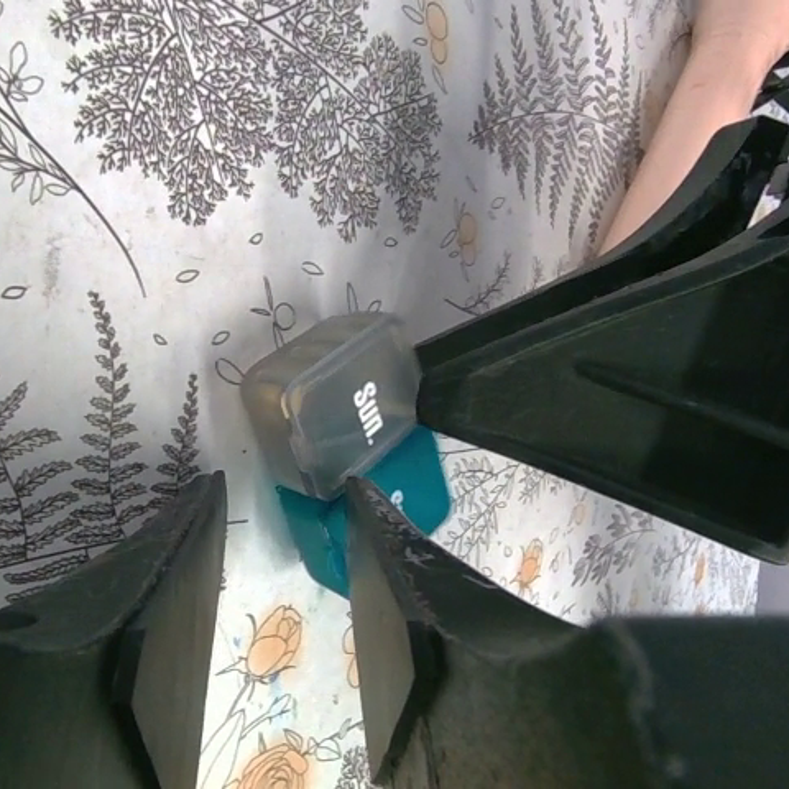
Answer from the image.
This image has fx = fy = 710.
Determine how far the end effector tips are from the teal box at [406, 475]. In mm, please. Approximately 32 millimetres.
